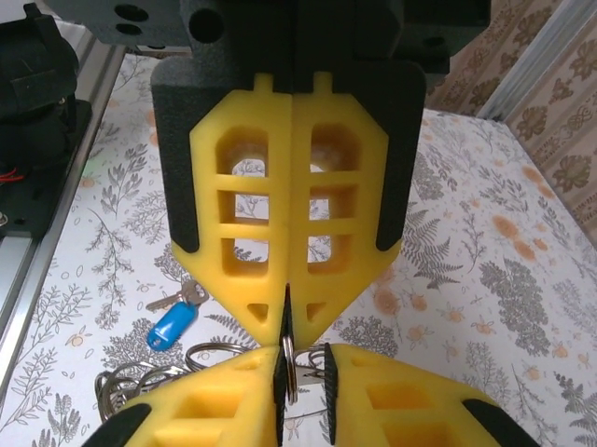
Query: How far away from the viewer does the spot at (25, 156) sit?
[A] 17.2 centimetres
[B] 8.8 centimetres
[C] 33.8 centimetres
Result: C
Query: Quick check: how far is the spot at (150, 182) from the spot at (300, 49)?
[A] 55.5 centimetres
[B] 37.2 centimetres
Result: B
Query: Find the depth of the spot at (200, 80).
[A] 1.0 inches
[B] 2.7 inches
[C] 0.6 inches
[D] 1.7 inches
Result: B
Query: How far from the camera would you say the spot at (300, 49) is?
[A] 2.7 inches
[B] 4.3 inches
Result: A
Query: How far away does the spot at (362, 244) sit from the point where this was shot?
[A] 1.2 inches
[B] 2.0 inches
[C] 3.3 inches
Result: C
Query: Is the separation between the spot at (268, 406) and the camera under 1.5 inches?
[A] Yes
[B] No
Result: B
